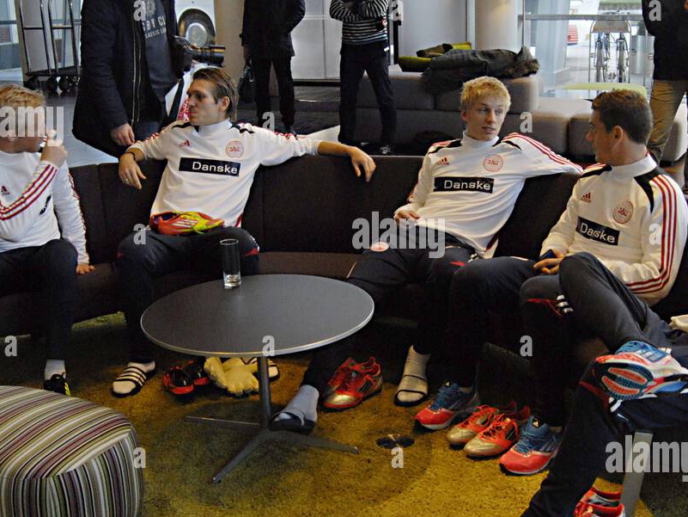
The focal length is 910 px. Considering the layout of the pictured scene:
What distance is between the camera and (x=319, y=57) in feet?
39.0

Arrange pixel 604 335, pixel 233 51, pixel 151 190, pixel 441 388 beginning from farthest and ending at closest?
1. pixel 233 51
2. pixel 151 190
3. pixel 441 388
4. pixel 604 335

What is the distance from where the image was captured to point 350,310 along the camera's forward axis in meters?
2.90

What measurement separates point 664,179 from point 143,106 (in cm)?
232

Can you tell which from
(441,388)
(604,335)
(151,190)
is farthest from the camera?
(151,190)

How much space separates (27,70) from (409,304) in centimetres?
1117

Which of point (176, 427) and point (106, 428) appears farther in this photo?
point (176, 427)

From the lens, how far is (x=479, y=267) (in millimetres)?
3048

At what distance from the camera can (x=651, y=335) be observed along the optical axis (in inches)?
97.3

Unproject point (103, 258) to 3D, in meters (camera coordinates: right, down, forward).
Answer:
(-1.01, 0.00, 3.91)

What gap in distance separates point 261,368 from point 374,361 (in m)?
0.64

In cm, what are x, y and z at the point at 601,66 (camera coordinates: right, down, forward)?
(307, -228, 1072)

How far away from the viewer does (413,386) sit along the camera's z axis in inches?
129

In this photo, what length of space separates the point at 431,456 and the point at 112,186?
191 cm

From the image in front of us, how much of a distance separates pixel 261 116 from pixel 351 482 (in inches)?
232

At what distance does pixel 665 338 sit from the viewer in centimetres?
247

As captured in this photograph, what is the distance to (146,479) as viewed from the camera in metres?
2.82

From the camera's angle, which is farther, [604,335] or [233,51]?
[233,51]

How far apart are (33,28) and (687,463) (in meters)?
12.3

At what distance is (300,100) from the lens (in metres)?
10.7

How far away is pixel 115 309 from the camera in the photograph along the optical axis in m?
3.67

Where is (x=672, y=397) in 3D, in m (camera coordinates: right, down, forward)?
(0.80, 0.34, 2.18)

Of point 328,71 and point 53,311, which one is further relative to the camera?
point 328,71
